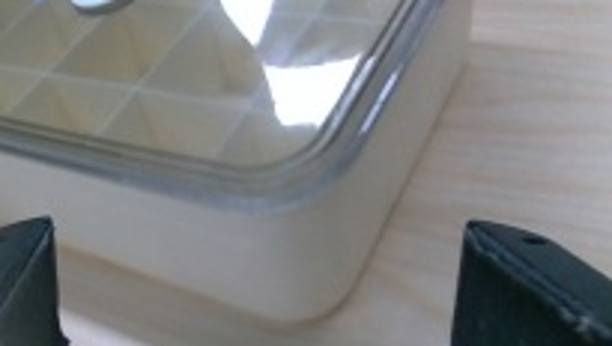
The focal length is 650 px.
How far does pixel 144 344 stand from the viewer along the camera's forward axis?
24.7 cm

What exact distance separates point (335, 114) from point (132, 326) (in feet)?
0.411

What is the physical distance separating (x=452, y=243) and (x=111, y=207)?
131mm

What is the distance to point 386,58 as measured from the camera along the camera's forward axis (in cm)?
21.5

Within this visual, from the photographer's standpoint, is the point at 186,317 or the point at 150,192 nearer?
the point at 150,192

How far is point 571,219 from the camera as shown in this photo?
26.4 centimetres

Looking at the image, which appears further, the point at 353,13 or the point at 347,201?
the point at 353,13

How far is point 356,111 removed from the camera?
200 millimetres

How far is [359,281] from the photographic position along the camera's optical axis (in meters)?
0.256

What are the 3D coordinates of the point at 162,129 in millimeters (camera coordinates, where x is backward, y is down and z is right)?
(-213, -14, -48)

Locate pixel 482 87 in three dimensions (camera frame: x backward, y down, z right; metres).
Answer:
(-0.324, -0.039, 0.080)

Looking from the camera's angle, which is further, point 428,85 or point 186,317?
point 428,85

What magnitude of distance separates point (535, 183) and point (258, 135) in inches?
5.25

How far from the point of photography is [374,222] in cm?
25.4

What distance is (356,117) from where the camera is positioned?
199 millimetres

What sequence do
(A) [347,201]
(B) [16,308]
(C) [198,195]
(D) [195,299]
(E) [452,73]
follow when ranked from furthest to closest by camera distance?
(E) [452,73] → (D) [195,299] → (A) [347,201] → (C) [198,195] → (B) [16,308]

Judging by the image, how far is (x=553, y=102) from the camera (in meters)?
0.310

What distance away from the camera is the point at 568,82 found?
318 millimetres

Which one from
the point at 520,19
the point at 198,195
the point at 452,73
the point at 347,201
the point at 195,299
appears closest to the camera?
the point at 198,195

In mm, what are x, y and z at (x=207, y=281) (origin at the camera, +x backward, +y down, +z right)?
(-242, 41, -38)

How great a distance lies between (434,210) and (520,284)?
19.1cm

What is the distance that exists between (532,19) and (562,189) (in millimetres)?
116

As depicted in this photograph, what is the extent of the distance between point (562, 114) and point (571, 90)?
16 mm
